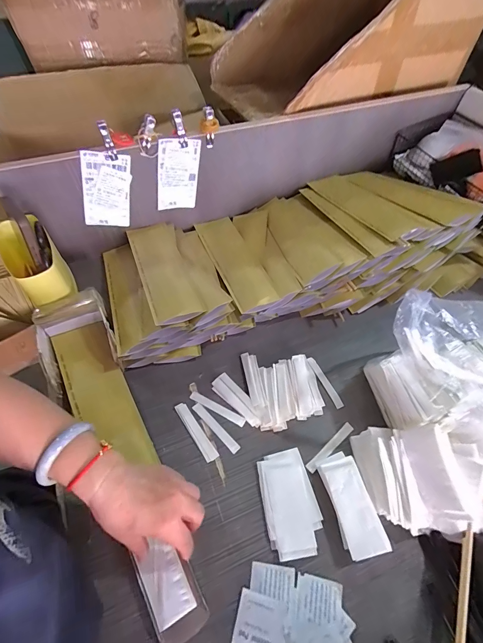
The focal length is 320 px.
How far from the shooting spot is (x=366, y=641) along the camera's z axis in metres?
0.338

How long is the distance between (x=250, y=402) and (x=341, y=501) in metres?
0.172

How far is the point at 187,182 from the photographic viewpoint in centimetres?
59.6

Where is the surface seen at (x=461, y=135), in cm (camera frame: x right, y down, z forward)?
(43.7, -37.1, 63.1)

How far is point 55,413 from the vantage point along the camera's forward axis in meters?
0.325

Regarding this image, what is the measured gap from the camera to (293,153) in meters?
0.605

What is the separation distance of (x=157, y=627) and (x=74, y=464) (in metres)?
0.205

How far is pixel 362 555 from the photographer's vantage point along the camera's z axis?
371 mm

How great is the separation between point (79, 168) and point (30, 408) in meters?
0.390

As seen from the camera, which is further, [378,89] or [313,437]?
[378,89]

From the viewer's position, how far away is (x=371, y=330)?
54.4 cm

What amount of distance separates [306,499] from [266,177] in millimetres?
564

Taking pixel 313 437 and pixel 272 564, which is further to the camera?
pixel 313 437

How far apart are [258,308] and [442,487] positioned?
33.6 cm

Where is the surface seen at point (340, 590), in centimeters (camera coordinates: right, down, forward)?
(11.3, 30.7, 36.1)

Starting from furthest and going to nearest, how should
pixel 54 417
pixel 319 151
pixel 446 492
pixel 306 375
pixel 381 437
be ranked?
pixel 319 151, pixel 306 375, pixel 381 437, pixel 446 492, pixel 54 417

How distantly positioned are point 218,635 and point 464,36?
42.61 inches

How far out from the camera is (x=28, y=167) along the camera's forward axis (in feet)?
1.616

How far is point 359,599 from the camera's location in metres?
0.359

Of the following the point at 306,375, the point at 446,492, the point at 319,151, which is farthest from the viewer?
the point at 319,151

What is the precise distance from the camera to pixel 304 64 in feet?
2.960

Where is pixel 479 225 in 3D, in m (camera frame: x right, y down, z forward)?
(0.444, -0.180, 0.593)

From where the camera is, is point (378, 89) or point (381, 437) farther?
point (378, 89)
